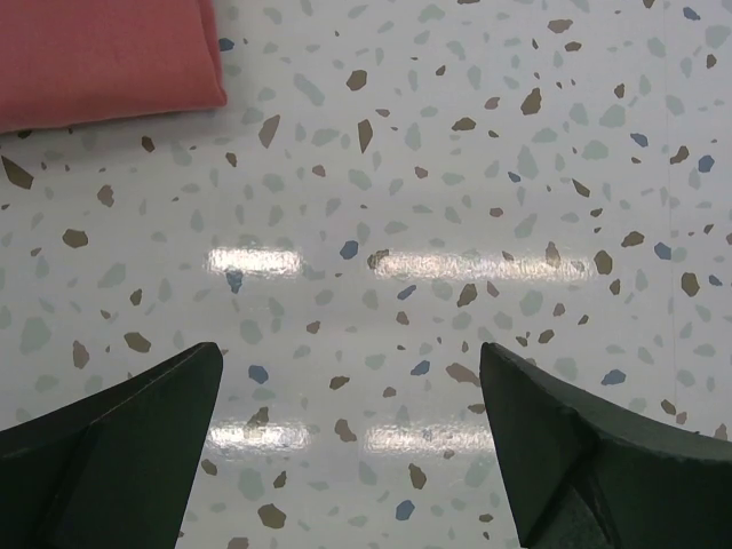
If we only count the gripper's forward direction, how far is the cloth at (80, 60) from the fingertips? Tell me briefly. 194 mm from the fingertips.
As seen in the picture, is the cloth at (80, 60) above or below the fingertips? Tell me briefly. In the picture, the cloth at (80, 60) is above the fingertips.
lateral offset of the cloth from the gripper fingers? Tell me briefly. Something like 166 mm left.
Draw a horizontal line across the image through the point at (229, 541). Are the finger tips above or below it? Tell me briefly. The finger tips appear above the point at (229, 541) in the image.
